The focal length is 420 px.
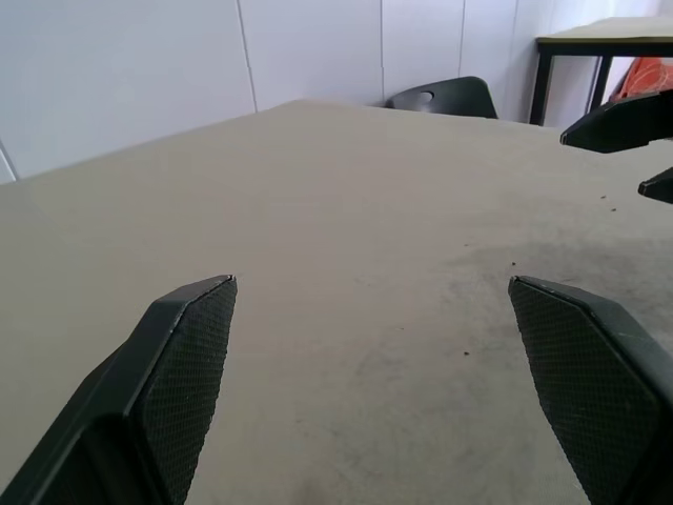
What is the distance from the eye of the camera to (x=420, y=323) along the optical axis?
0.23m

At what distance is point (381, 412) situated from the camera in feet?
0.60

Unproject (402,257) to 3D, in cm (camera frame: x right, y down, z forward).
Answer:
(4.5, 0.2, 29.4)

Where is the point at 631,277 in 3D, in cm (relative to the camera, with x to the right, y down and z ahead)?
(18.2, 1.5, 25.5)

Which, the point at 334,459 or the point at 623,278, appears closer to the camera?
the point at 334,459

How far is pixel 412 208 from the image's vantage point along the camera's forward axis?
1.182 feet

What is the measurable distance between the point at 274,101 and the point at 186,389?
32.15 inches

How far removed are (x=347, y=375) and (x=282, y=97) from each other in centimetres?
73.5

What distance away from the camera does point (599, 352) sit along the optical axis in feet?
0.23

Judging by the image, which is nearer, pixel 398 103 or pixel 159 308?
pixel 159 308

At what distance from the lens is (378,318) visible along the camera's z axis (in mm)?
238

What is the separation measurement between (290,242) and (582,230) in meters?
0.22

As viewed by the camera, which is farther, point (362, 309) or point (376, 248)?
point (376, 248)

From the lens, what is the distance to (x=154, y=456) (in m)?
0.06

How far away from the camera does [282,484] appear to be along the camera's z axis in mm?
158

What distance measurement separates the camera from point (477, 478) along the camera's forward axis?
154 mm

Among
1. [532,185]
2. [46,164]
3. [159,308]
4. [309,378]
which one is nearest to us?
[159,308]

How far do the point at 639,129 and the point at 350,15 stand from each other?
794 mm

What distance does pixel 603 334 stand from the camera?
69 millimetres

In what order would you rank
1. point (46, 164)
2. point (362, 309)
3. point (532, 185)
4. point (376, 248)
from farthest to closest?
point (46, 164)
point (532, 185)
point (376, 248)
point (362, 309)

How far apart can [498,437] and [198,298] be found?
14.3 cm

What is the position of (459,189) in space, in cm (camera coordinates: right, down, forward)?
(11.4, -6.0, 39.1)

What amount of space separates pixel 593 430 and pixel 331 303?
0.19m
